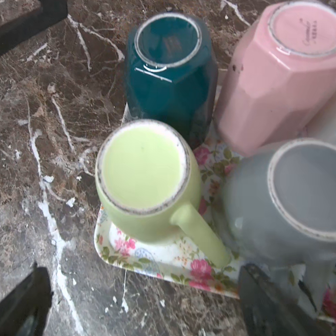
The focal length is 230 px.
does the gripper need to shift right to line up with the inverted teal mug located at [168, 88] Yes.
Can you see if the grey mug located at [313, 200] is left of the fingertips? No.
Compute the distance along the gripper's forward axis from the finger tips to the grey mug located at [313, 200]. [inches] 1.3 inches.
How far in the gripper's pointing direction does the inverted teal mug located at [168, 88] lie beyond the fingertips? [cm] 9.8 centimeters.
